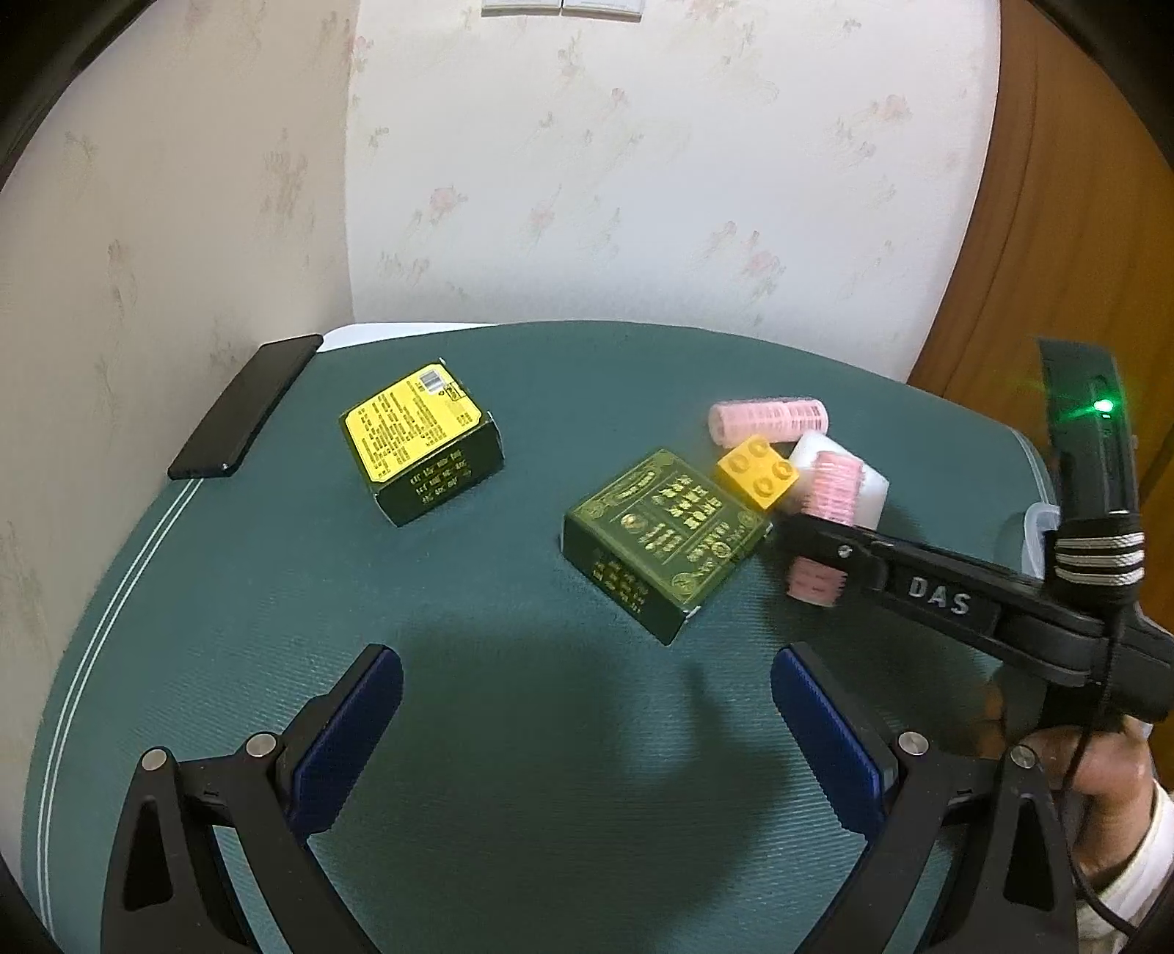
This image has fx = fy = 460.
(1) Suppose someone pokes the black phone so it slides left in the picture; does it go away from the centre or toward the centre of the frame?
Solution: away from the centre
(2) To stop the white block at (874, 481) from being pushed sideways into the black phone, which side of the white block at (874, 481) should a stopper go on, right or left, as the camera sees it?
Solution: left
